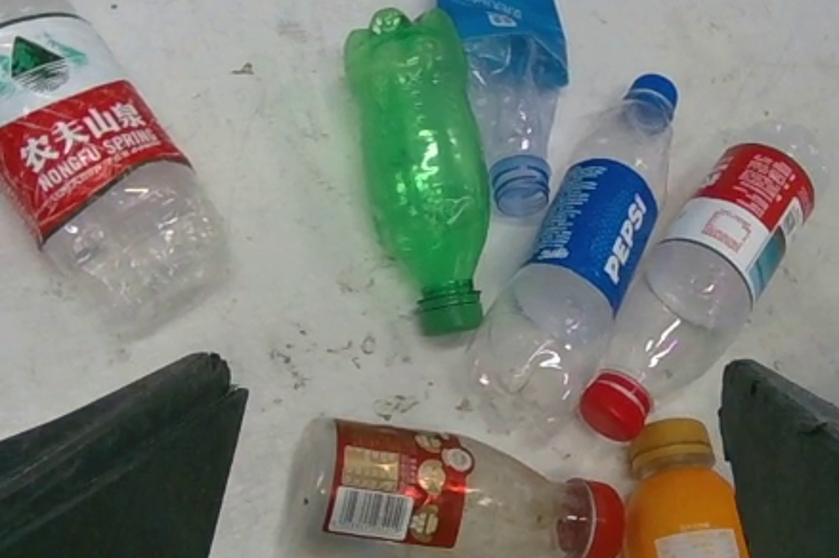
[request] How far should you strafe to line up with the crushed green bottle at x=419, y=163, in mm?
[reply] Left 37 mm.
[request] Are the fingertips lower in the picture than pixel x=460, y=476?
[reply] No.
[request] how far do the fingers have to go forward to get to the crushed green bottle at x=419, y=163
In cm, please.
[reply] 21.0 cm.
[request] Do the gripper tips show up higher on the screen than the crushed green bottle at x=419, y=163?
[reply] No.
